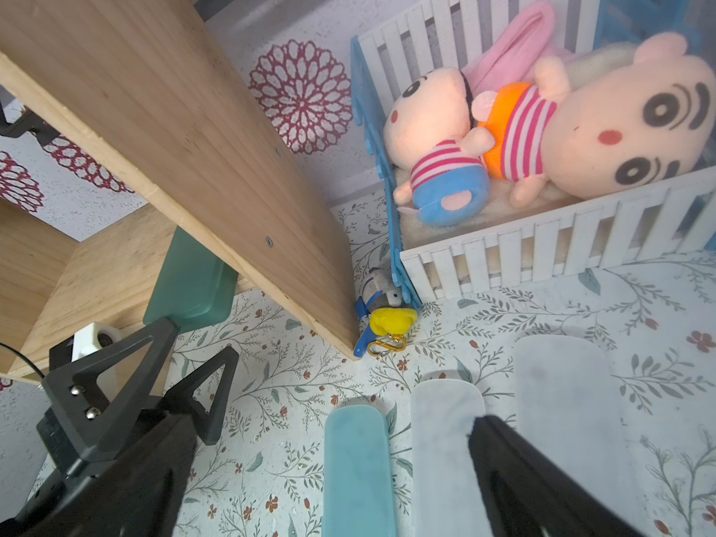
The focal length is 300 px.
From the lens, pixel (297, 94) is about 46.2 centimetres away.
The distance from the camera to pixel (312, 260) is 33.8 centimetres.
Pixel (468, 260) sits 32.9 centimetres from the camera.
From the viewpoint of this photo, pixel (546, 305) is 34.9 centimetres away.
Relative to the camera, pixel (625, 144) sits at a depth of 25.9 centimetres.
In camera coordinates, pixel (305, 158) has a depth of 54.7 centimetres.
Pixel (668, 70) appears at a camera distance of 24.6 centimetres.
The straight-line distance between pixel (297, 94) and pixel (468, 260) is 35.2 centimetres.
